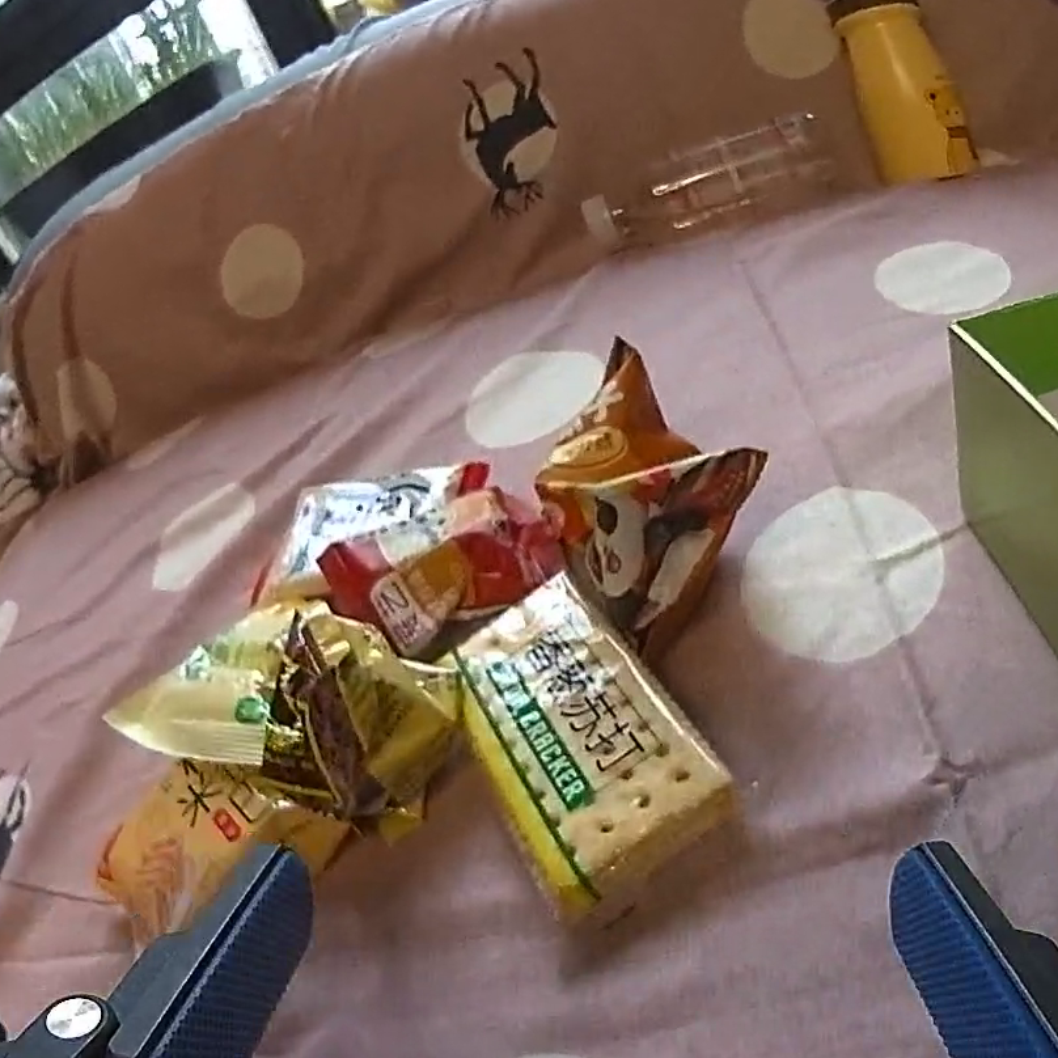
[request] Which side of the yellow bottle at <901, 88>, left or right in the camera view, faces away from the brown panda-print pouch?
[reply] Right
[request] From which side of the photo should a sideways-moving cover start so that the yellow bottle at <901, 88> stays visible longer than the flat yellow-green soda cracker pack, right or left?
[reply] Left
[request] If the true camera distance of the flat yellow-green soda cracker pack were mistakenly recorded as the distance of the yellow bottle at <901, 88>, would the recorded value for the yellow bottle at <901, 88> be too high or too low?
[reply] Too low
[request] If you crop this photo a little at a time from the top edge, which of the brown panda-print pouch or the yellow bottle at <901, 88> gets cut off first?
[reply] The yellow bottle
[request] If the camera's view of one object were obstructed by the other after lining them up, which would be doing the obstructing, the flat yellow-green soda cracker pack or the yellow bottle at <901, 88>?
[reply] The flat yellow-green soda cracker pack
